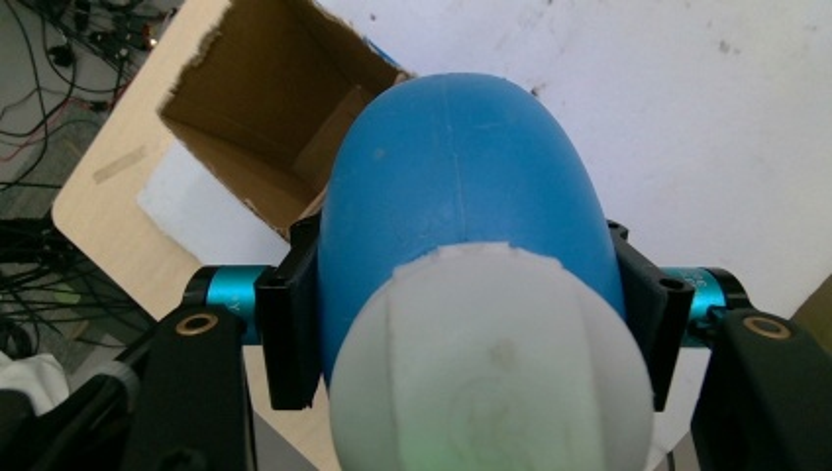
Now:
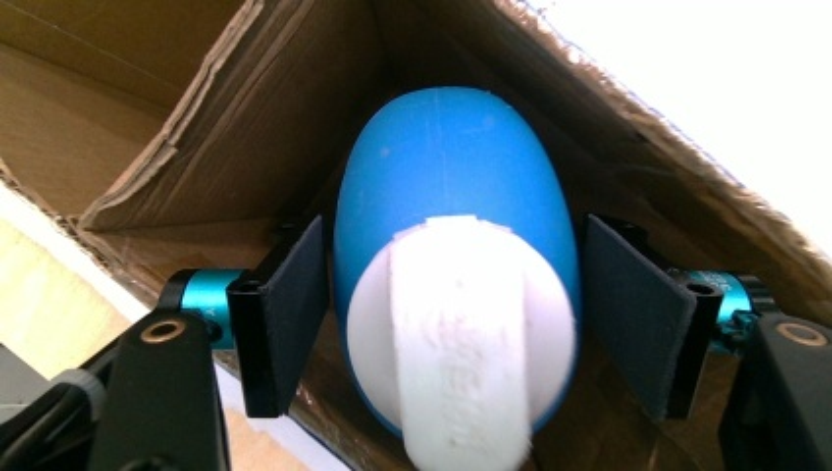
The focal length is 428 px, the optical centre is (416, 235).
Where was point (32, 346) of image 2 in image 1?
hidden
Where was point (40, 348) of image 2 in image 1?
hidden
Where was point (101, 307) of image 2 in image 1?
hidden
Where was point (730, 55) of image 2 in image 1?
[668, 133]
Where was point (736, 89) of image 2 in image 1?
[673, 156]
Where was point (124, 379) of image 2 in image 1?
on the gripper
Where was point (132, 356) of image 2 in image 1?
on the gripper
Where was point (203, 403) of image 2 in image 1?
on the gripper
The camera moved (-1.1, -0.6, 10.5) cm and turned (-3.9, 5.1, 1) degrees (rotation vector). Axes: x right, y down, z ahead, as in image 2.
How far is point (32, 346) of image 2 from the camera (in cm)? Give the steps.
Match in image 1: hidden, so can't triangulate
Depth by eye ≈ 27.1 cm
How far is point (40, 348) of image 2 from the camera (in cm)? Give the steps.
Match in image 1: hidden, so can't triangulate
Depth by eye ≈ 27.1 cm
